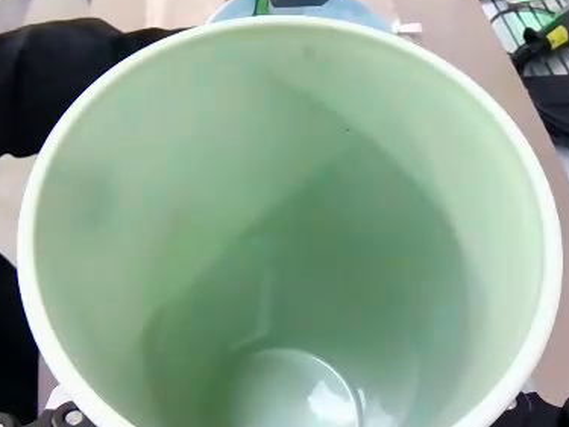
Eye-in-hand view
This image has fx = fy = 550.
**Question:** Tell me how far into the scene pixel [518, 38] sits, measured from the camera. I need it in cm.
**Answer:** 83 cm

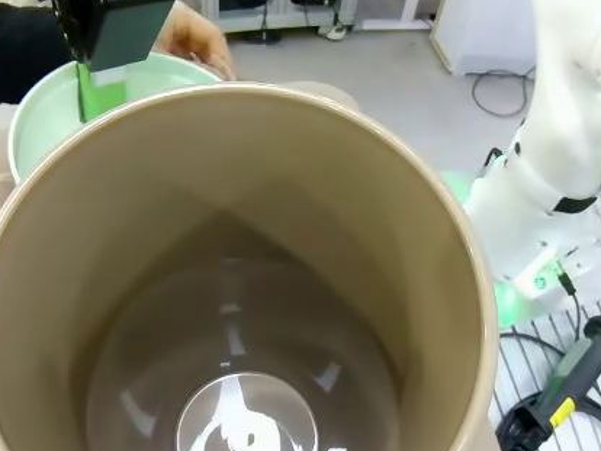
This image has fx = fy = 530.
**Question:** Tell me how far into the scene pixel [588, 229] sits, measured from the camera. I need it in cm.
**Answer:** 60 cm

